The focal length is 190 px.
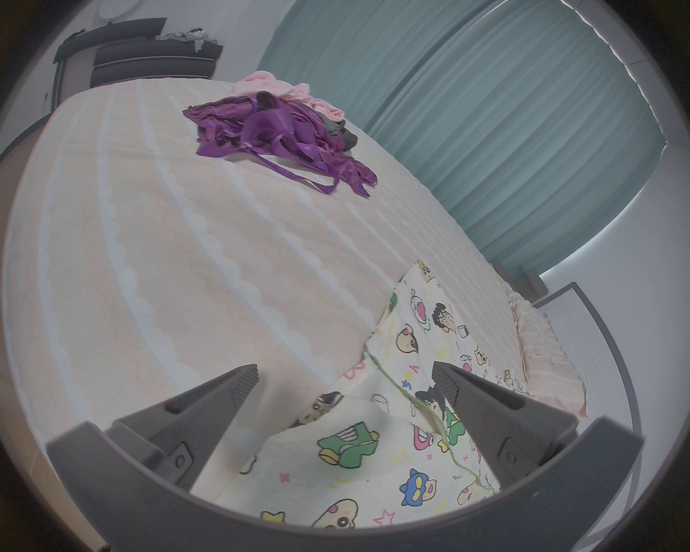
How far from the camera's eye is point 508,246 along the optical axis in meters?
1.14

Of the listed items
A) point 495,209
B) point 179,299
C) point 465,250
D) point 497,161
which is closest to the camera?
point 179,299

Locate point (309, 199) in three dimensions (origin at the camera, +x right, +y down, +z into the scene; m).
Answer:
(-0.051, -0.112, 0.258)

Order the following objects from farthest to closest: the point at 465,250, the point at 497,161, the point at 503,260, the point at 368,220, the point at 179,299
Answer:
the point at 503,260 → the point at 497,161 → the point at 465,250 → the point at 368,220 → the point at 179,299

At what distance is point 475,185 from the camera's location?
1.05 m

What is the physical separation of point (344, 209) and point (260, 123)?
20.0 centimetres

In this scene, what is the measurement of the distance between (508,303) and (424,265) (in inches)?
31.27

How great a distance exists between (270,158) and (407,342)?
0.34 metres

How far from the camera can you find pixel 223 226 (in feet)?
0.52

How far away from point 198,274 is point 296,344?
9.7 centimetres

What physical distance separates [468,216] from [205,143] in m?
1.51

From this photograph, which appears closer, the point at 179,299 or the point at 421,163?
the point at 179,299

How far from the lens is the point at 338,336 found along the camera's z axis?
167 millimetres

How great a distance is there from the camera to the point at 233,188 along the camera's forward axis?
18.8 cm

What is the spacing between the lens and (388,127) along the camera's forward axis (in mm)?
1109

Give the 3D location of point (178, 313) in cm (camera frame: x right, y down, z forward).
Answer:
(-11.7, 2.6, 10.2)

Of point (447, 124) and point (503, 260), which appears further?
point (503, 260)

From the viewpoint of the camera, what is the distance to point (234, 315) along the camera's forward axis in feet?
0.41

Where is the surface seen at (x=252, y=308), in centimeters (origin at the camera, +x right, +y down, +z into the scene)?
(-7.3, 2.6, 13.7)

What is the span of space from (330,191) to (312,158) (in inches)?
2.96

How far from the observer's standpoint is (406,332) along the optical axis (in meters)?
0.21

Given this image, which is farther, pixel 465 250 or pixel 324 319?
pixel 465 250

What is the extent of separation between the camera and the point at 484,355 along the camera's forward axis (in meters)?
0.30
